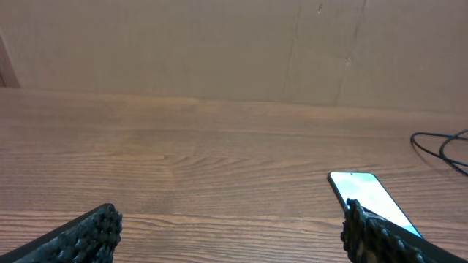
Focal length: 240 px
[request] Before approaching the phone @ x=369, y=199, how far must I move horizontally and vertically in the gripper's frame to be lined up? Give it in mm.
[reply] 191 millimetres right / 160 millimetres down
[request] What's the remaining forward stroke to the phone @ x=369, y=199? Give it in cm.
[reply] 18.7 centimetres
